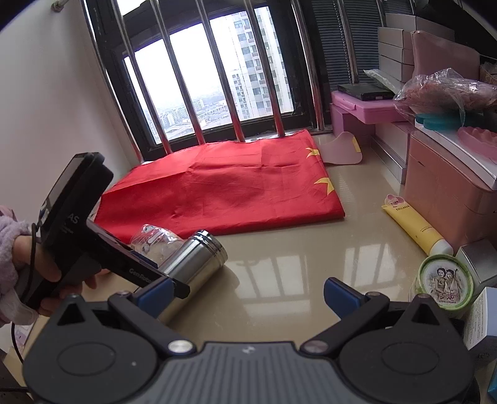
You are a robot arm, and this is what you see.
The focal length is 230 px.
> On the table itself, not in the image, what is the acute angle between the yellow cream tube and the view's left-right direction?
90 deg.
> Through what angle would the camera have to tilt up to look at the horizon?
33 deg.
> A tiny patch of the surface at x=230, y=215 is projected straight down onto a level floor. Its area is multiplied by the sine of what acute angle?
82 deg.
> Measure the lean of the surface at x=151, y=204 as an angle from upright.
72 deg.
